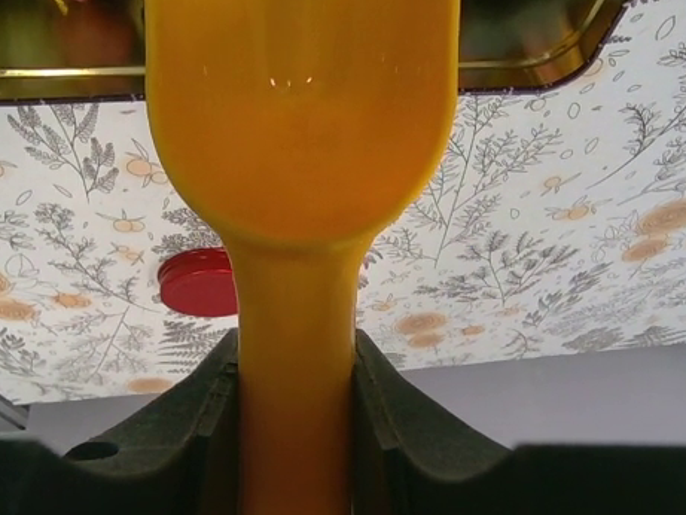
more distant of the point at (106, 146) / the point at (61, 451) = the point at (61, 451)
the point at (207, 352) camera distance = 44.5 centimetres
the point at (350, 110) camera range = 10.3 centimetres
camera range to the point at (280, 411) = 10.7 centimetres
additional distance the point at (517, 292) beyond the point at (537, 125) = 16.1 centimetres
Euclidean the point at (537, 125)–the point at (207, 352) = 29.4 centimetres
3D dist the point at (61, 451) to the point at (350, 110) = 55.2 centimetres
